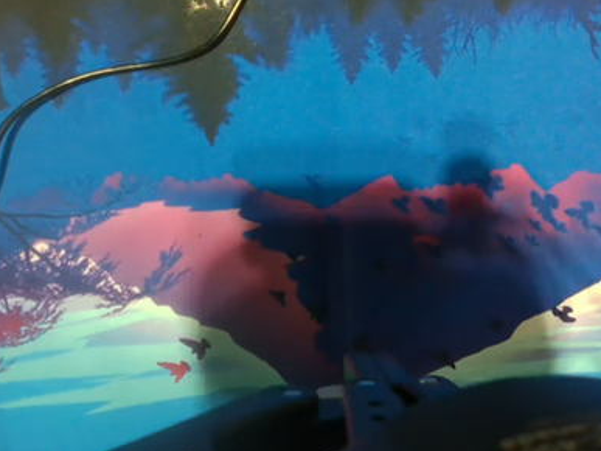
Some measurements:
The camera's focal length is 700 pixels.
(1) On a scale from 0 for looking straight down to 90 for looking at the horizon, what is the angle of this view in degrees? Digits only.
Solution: 14
